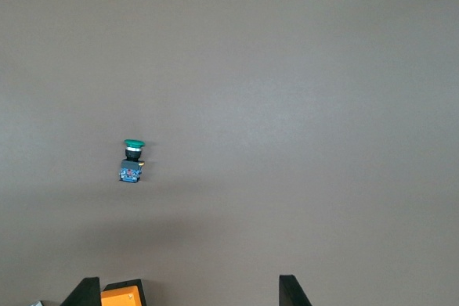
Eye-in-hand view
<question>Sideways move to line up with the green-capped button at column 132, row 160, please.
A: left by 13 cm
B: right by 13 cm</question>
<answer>A</answer>
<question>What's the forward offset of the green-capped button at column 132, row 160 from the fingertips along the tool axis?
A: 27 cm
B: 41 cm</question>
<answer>B</answer>
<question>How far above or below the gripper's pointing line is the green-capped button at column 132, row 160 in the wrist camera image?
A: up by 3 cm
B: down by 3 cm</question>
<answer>A</answer>
